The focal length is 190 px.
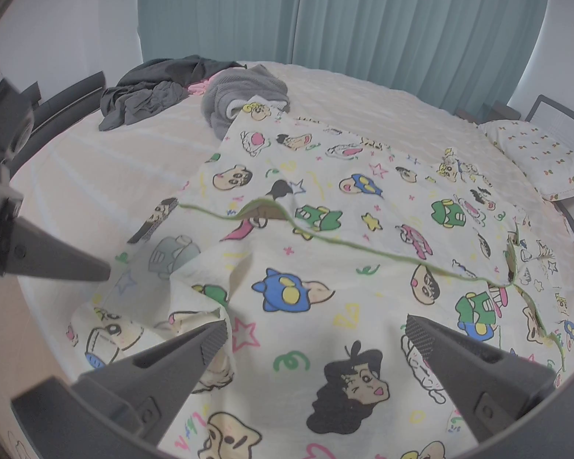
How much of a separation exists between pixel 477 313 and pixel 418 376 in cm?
9.2

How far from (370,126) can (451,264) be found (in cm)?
34.6

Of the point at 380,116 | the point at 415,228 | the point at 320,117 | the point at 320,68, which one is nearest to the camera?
the point at 415,228

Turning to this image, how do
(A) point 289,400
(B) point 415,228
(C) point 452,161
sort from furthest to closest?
(C) point 452,161, (B) point 415,228, (A) point 289,400

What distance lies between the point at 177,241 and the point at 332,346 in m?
0.154

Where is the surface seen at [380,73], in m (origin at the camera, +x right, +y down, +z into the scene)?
(0.628, -1.112, 0.995)

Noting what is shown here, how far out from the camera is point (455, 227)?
0.173 meters

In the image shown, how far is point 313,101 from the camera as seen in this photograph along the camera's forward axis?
44.2 centimetres

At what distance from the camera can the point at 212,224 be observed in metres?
0.176

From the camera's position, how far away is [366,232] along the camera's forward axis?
16.2 cm

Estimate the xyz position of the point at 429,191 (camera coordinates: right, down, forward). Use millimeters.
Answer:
(192, -52, 211)

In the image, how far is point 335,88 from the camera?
593 millimetres

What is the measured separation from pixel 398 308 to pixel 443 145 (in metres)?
0.489

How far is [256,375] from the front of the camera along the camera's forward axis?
10.2 centimetres

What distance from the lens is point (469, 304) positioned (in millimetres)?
123

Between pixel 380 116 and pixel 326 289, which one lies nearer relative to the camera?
pixel 326 289

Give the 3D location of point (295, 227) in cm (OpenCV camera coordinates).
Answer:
(0.7, -0.2, 15.3)

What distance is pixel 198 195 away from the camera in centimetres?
19.6

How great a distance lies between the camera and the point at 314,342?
0.379 feet

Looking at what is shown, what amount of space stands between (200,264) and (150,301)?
0.171 ft

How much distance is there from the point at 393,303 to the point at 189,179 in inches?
9.98

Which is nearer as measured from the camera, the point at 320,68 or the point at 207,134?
the point at 207,134
